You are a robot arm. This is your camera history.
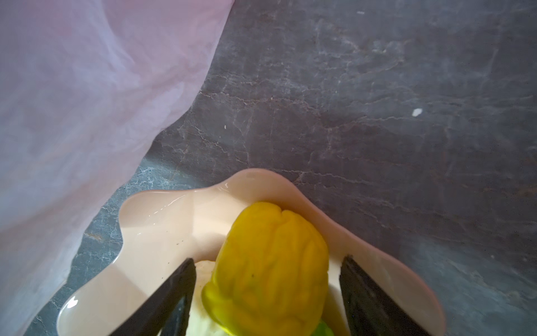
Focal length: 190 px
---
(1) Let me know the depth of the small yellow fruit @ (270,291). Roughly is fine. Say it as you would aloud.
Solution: eight centimetres
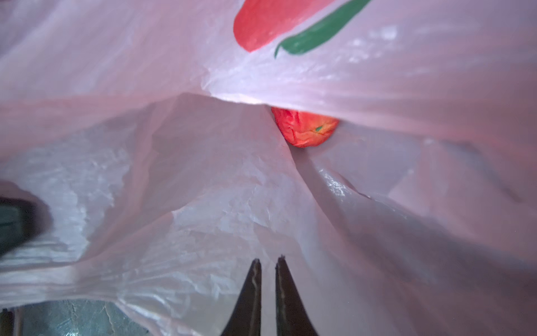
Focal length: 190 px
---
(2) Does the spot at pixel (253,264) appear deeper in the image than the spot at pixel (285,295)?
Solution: yes
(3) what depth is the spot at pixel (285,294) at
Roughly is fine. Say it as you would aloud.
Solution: seven centimetres
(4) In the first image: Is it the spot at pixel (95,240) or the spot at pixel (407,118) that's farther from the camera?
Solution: the spot at pixel (95,240)
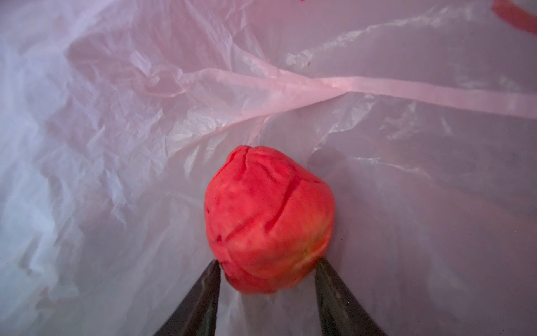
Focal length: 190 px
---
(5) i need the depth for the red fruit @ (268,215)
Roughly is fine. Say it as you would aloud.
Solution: eight centimetres
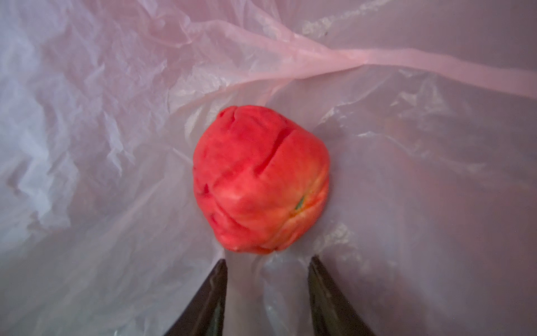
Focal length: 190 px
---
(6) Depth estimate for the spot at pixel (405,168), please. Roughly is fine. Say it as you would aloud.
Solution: ten centimetres
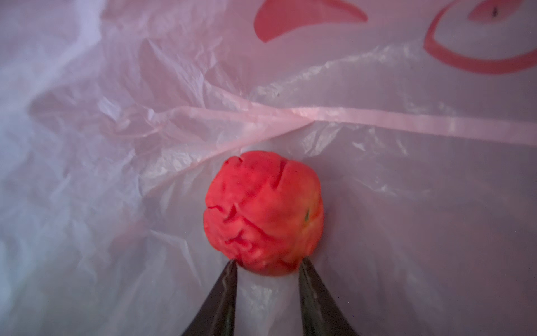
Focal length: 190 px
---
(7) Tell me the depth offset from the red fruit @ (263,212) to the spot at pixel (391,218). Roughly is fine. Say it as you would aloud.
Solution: two centimetres
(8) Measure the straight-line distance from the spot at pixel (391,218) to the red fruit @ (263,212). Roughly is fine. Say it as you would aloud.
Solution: eight centimetres
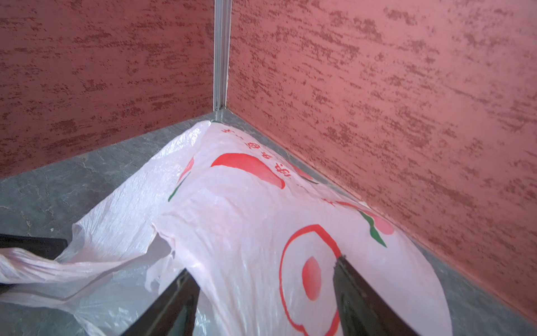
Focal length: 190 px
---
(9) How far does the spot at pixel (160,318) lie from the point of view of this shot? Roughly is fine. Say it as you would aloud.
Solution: six centimetres
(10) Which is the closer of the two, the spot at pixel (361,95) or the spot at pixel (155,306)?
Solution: the spot at pixel (155,306)
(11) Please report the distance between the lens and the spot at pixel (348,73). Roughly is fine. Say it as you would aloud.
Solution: forty centimetres
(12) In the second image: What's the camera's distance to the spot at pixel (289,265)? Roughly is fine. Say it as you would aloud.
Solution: seventeen centimetres
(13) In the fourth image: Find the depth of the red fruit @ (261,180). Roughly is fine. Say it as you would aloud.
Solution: eight centimetres
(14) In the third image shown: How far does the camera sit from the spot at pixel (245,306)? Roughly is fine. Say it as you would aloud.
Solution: twelve centimetres
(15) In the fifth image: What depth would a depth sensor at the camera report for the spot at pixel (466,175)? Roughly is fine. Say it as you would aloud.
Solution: ten centimetres
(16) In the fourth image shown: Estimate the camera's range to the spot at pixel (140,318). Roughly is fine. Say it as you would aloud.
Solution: twelve centimetres
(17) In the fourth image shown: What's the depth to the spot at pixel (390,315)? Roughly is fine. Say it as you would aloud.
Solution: eight centimetres
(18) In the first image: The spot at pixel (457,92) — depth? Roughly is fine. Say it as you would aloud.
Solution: fifteen centimetres
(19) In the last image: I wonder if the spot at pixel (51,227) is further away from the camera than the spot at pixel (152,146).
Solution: no
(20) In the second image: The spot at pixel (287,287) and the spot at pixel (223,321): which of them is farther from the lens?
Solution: the spot at pixel (223,321)
